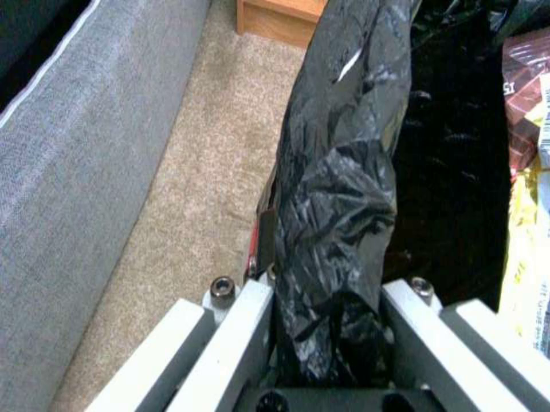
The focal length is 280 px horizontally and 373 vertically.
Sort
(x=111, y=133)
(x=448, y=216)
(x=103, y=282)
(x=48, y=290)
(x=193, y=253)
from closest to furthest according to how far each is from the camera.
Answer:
(x=448, y=216), (x=48, y=290), (x=111, y=133), (x=103, y=282), (x=193, y=253)

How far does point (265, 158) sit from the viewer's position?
19.16 inches

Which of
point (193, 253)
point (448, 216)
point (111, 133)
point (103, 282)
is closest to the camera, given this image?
point (448, 216)

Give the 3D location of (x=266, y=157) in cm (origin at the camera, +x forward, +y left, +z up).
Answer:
(48.8, 1.5, 6.0)

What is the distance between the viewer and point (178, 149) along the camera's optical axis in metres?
0.47

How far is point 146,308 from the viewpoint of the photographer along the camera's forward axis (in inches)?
14.23

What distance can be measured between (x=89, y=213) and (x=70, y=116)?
0.267 ft

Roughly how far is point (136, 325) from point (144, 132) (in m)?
0.19

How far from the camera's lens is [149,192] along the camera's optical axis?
43.1 cm

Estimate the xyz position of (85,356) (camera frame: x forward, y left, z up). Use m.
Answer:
(0.330, 0.225, -0.137)

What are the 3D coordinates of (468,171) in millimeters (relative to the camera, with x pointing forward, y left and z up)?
(206, -143, 17)

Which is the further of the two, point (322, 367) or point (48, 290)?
point (48, 290)

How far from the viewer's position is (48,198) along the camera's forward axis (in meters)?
0.24

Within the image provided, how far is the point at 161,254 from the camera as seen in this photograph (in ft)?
1.29

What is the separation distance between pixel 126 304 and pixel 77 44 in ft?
0.76

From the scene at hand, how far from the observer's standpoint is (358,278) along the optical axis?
7.1 cm

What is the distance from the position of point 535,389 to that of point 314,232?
0.05 meters

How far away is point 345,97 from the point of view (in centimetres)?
8.1

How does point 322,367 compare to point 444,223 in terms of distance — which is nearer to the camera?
point 322,367

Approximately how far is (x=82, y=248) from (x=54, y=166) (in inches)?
3.31

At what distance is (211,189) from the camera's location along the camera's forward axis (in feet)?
1.47

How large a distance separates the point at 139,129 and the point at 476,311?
14.88 inches

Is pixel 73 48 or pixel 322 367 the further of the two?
pixel 73 48
